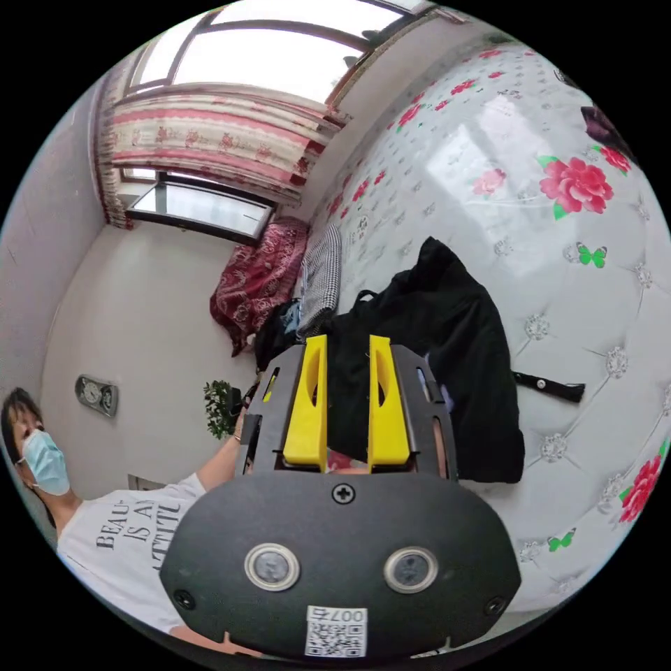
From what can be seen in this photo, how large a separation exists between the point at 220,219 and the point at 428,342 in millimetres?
2113

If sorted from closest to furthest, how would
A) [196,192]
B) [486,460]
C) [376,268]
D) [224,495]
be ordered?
1. [224,495]
2. [486,460]
3. [376,268]
4. [196,192]

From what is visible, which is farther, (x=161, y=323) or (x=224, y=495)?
(x=161, y=323)

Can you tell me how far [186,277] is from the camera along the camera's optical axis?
159.1 centimetres

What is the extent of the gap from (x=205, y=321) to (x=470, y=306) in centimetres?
201.5

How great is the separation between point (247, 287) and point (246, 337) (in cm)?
43.3

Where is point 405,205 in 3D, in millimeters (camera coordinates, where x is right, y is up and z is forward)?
(204, 407, 477)

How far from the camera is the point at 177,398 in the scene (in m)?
1.349

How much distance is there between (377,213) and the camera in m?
0.616

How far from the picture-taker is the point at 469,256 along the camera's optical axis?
0.910 feet

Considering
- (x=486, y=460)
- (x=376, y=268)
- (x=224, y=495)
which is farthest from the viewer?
(x=376, y=268)

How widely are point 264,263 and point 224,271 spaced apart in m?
0.381

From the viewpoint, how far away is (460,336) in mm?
226

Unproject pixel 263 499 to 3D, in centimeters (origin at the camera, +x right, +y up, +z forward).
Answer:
(-2.0, -4.4, 4.2)

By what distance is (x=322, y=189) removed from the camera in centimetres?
142.4

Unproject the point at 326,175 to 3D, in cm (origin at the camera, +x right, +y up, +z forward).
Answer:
(-7.8, 140.4, 129.0)

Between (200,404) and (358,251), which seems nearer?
(358,251)

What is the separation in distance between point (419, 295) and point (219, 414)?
141.5 cm

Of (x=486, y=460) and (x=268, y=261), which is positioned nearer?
(x=486, y=460)

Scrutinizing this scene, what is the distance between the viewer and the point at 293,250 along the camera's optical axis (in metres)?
1.629

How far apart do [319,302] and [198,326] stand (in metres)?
1.528

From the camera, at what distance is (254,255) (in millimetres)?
1567

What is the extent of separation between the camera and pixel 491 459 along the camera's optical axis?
0.163 metres
